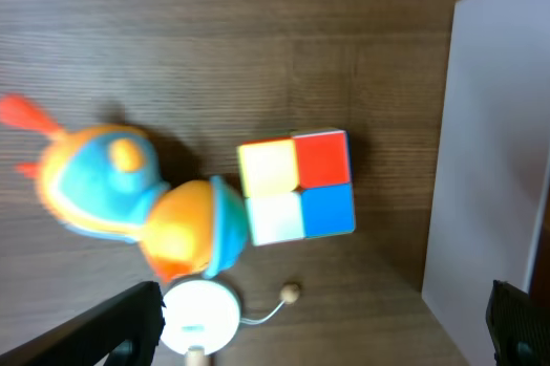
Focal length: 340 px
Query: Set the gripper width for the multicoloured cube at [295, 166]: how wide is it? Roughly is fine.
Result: 2 in
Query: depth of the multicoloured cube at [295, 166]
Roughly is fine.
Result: 6 in
